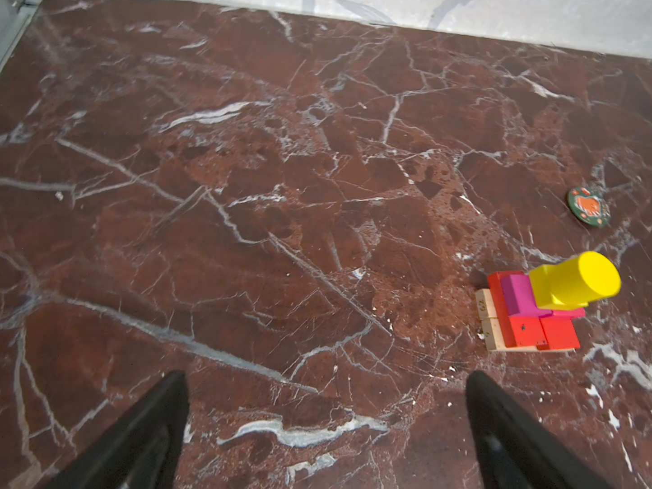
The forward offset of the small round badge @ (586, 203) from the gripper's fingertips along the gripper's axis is 26.0 cm.
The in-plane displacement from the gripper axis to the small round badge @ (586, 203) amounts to 30.5 cm to the right and 5.9 cm down.
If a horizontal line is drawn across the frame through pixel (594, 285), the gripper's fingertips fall below it.
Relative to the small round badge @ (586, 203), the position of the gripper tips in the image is lower.
